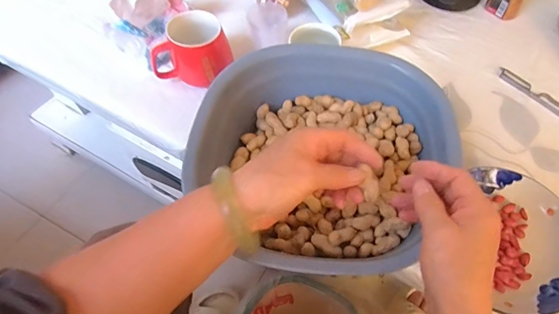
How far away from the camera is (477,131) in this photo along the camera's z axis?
54.4 cm

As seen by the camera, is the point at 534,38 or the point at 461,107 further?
the point at 534,38

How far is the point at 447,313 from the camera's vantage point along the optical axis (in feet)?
0.794

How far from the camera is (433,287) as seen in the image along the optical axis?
25.2 cm

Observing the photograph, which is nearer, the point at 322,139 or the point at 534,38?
the point at 322,139

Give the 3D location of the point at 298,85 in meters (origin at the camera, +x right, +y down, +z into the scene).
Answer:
(0.029, -0.102, 0.536)

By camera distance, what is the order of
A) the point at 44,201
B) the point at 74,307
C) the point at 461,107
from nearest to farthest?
the point at 74,307
the point at 461,107
the point at 44,201

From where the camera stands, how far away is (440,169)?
296 mm

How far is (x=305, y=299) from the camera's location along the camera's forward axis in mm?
849

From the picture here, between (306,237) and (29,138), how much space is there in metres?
1.196

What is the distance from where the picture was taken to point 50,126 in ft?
3.617

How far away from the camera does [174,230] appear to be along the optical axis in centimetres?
28.7

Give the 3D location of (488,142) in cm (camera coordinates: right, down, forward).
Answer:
(32.1, -2.2, 53.1)

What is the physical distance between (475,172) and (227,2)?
0.549 metres

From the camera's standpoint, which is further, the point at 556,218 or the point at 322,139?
the point at 556,218

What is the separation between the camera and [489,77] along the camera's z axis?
1.982 ft

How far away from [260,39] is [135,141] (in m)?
0.318

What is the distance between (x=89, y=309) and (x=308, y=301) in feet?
2.153

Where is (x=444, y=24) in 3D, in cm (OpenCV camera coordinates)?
(32.2, -25.8, 68.8)

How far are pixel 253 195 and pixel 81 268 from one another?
0.126 m

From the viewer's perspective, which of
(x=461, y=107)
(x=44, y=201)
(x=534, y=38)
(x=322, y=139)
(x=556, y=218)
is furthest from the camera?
(x=44, y=201)

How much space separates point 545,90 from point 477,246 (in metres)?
0.489

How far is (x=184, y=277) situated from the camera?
0.293 meters
